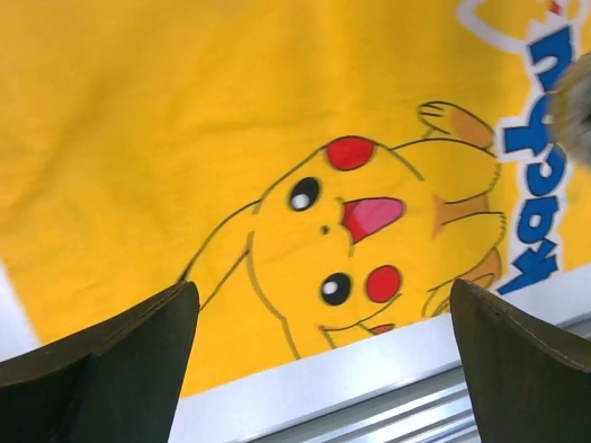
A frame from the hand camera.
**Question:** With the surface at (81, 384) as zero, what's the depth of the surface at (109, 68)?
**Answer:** 19.4 centimeters.

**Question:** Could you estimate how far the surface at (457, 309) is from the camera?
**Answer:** 13.8 centimeters.

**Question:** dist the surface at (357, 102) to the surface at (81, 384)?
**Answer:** 27.8 centimeters.

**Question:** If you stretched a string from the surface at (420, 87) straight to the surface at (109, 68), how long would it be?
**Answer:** 21.3 centimeters.

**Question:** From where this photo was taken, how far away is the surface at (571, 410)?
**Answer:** 7.2 centimeters.

